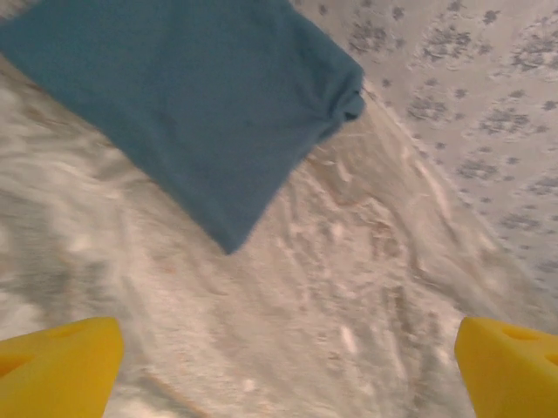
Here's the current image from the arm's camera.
* **nearest pick (the point at (492, 96), the point at (211, 310)):** point at (211, 310)
* **nearest pick (the point at (17, 280), the point at (436, 165)):** point at (17, 280)
* **nearest pick (the point at (87, 44), the point at (475, 48)):** point at (87, 44)
* **depth at the point at (539, 91) (inches):** 13.6
